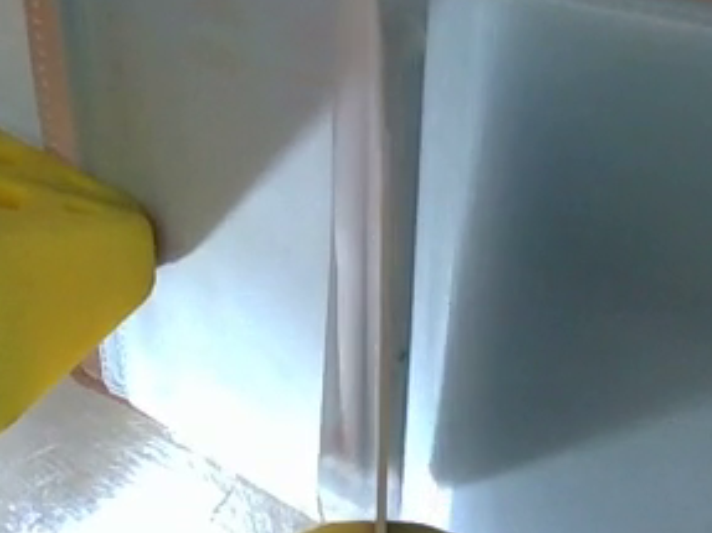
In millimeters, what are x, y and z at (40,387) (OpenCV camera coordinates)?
(-49, 19, 153)

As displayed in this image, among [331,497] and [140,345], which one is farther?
[140,345]

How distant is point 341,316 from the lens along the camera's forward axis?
0.149m

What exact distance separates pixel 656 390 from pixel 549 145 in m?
0.033

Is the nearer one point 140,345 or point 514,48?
point 514,48

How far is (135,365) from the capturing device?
0.647 ft

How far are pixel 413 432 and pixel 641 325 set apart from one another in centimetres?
4.6

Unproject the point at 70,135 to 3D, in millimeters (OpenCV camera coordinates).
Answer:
(-53, -25, 181)

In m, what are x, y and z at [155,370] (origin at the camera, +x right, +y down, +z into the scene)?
(-0.039, 0.020, 0.193)

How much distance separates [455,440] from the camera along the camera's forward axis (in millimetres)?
141

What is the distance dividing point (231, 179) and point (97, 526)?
0.120 m

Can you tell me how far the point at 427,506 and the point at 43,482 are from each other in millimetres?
132

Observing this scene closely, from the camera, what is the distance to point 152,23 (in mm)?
155

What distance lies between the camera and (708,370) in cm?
11.3

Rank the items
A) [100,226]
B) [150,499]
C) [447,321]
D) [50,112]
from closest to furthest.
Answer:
[447,321] < [100,226] < [50,112] < [150,499]

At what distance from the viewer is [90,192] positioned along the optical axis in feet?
0.548

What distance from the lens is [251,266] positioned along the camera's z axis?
16.0 centimetres

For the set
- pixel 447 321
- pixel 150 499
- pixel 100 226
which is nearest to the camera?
pixel 447 321

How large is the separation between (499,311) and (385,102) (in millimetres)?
31

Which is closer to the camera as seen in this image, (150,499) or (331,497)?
(331,497)

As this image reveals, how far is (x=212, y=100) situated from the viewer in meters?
0.152

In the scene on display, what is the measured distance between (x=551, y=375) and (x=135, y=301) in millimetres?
77

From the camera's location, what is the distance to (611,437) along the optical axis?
124 mm
